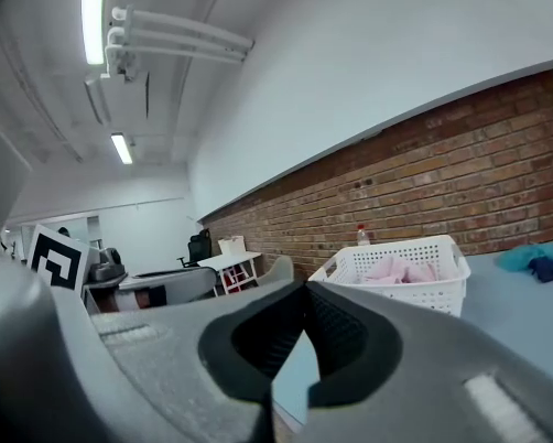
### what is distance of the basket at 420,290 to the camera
0.228 m

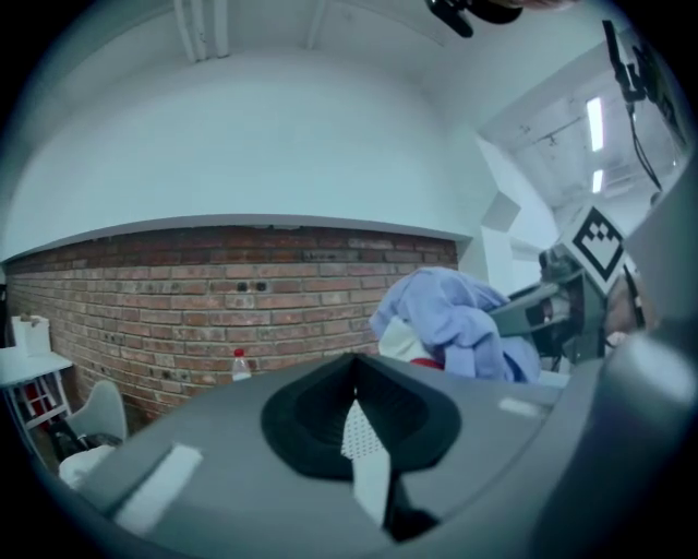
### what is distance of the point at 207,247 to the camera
0.512 m

